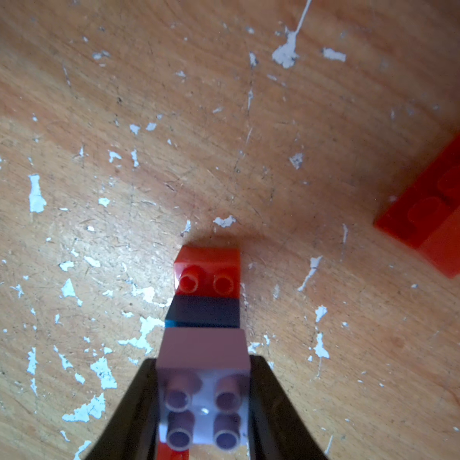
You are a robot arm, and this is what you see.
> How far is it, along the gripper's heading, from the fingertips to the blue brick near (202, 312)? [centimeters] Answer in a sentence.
The remaining forward travel before the fingers are even with the blue brick near (202, 312) is 2.1 cm.
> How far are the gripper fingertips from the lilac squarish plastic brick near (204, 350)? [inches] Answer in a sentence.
The lilac squarish plastic brick near (204, 350) lies roughly 0.4 in from the fingertips.
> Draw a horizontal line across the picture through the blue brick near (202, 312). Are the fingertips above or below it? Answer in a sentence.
In the picture, the fingertips are below the blue brick near (202, 312).
